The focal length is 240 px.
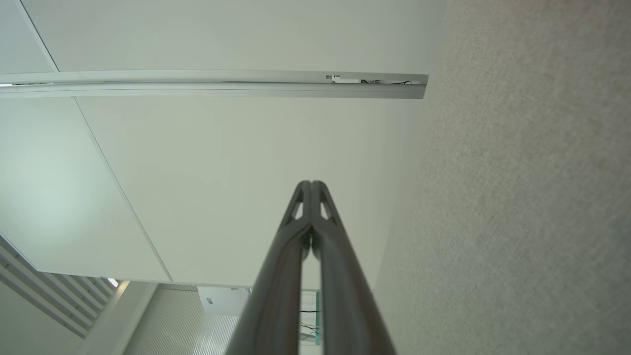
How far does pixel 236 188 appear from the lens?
85.2cm

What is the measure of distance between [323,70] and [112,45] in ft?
1.795

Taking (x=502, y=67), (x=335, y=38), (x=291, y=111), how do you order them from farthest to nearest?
1. (x=291, y=111)
2. (x=335, y=38)
3. (x=502, y=67)

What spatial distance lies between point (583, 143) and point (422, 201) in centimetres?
21.2

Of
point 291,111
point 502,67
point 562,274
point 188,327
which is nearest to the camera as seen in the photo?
point 562,274

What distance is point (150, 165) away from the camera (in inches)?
31.81

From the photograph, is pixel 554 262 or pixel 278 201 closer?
pixel 554 262

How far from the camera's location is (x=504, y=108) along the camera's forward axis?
0.181m

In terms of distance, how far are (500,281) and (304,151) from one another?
620 millimetres

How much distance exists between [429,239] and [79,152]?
107.1 cm

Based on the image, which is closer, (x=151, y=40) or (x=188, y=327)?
(x=151, y=40)

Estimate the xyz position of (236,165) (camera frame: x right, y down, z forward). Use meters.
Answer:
(-0.252, -0.031, 0.796)

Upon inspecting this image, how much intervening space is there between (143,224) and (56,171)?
346 millimetres

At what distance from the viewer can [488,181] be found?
7.69 inches

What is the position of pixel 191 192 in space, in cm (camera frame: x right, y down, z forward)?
(-44.3, 6.4, 87.2)

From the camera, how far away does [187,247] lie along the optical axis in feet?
3.450

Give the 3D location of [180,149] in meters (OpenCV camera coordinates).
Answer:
(-0.427, -0.082, 0.771)

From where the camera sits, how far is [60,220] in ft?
3.217

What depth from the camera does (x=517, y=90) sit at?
0.548 feet

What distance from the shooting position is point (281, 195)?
86.0 cm

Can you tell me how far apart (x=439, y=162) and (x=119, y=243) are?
4.298 feet

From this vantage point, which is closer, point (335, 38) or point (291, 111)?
point (335, 38)

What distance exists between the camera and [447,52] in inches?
10.74
